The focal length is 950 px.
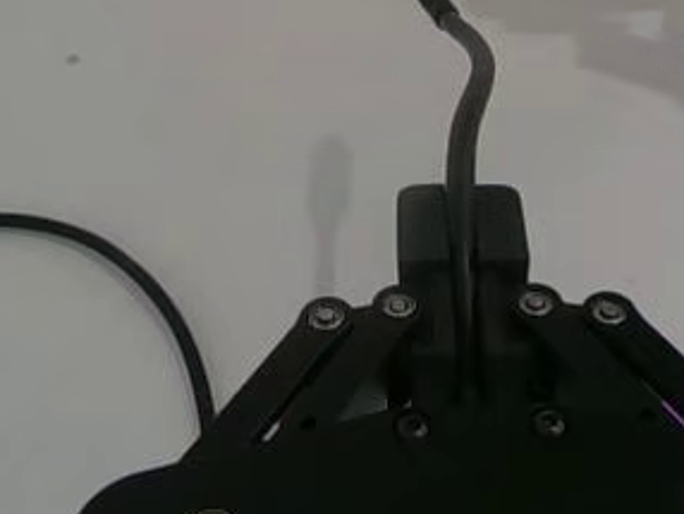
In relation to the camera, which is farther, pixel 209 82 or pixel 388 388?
pixel 209 82

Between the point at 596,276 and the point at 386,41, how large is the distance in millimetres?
137

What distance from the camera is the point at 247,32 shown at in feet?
1.284

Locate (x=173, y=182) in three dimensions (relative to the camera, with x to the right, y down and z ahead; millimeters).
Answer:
(-62, -28, 354)

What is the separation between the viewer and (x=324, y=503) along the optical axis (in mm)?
109

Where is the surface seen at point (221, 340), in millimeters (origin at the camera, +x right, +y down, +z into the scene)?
(-38, 26, 315)

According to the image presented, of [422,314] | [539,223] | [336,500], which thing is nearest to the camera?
[336,500]

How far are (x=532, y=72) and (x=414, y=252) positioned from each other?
0.704 feet

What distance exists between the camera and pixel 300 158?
0.349 m

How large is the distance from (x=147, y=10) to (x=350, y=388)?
1.021ft

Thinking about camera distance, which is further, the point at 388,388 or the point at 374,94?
the point at 374,94

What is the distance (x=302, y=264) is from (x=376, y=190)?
3.8 cm

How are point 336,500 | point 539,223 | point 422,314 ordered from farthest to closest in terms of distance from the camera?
point 539,223 > point 422,314 > point 336,500

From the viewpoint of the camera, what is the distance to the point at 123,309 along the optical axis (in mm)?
331

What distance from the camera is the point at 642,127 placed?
0.329 m

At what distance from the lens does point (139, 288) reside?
1.096 feet

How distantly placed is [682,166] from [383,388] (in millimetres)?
213

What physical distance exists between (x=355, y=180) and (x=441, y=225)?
0.590 ft

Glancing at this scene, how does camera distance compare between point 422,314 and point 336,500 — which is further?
point 422,314

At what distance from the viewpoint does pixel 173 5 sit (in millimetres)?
409

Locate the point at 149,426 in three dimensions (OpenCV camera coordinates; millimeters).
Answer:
(-59, 51, 305)

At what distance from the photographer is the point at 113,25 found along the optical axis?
16.05 inches

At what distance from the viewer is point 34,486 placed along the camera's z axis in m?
0.301
